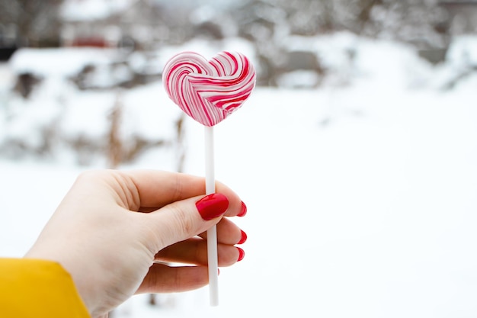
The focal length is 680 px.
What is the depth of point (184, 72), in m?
0.317
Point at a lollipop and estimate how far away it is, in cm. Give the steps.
Pixel: (210, 109)
Edge pixels: (208, 61), (212, 303)
Size in the image = √((212 - 208)² + (303 - 61)²) = 242 px
Actual size ≈ 11.6 cm
Distance = focal length · actual size / size in the image = 680 · 11.6 / 242 = 32.6 cm
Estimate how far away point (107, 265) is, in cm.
28.9
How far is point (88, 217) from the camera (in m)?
0.293
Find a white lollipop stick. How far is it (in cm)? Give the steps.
Pixel: (212, 229)
Edge pixels: (206, 126), (215, 304)
Size in the image = √((215 - 206)² + (304 - 126)²) = 178 px
Actual size ≈ 8.8 cm
Distance = focal length · actual size / size in the image = 680 · 8.8 / 178 = 33.6 cm
